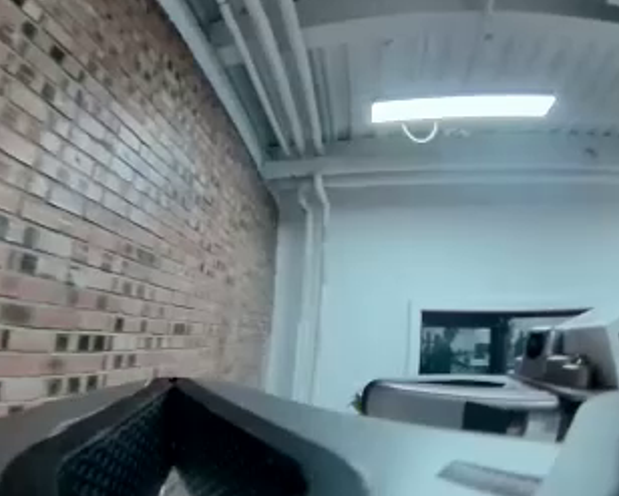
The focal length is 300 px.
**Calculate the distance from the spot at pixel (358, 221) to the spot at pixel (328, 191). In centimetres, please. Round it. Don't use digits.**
Forty-five centimetres.

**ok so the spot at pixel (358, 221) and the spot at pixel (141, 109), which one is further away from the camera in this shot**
The spot at pixel (358, 221).

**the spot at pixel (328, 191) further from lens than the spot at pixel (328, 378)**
Yes.

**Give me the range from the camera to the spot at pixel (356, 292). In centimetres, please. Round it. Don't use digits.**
Three hundred three centimetres.

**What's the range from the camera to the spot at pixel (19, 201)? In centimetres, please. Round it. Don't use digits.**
Forty-three centimetres.

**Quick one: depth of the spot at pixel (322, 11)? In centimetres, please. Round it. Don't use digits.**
One hundred fifty-seven centimetres.

